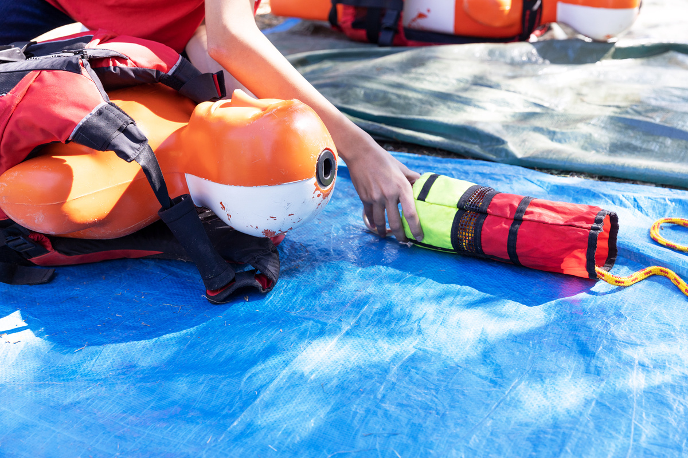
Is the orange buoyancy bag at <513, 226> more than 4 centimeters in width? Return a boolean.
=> true
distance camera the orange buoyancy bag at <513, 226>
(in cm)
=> 99.2
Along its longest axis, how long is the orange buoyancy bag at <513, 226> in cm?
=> 27.0
